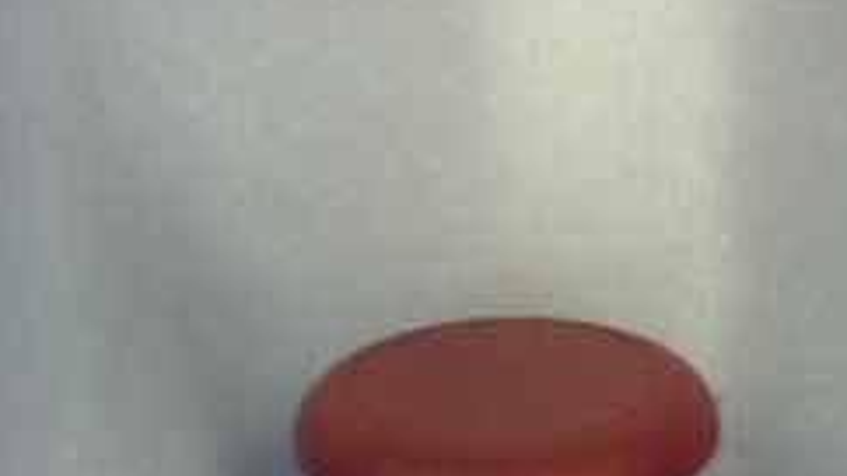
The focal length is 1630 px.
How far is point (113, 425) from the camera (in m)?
0.179
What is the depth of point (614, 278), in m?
0.174
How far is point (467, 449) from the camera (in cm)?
14.4
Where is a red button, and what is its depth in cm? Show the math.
Location: (509, 435)
Endpoints: (295, 442), (715, 442)
Size in pixels = 715 - 295 = 420 px
True size: about 4.0 cm
Depth = focal length * true size / size in pixels = 1630 * 4.0 / 420 = 15.5 cm
